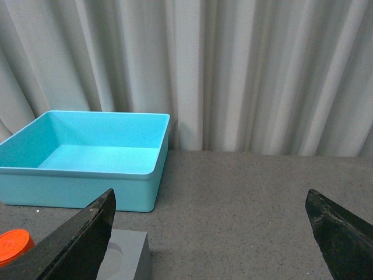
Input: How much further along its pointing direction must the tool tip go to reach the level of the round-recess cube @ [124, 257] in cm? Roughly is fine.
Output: 9 cm
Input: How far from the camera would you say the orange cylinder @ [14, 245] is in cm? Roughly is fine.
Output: 28 cm
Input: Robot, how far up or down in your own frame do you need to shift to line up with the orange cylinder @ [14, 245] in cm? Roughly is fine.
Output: Down by 18 cm
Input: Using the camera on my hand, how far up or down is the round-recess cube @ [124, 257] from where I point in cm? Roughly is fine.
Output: Down by 19 cm
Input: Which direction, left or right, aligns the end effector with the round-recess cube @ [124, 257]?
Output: Left
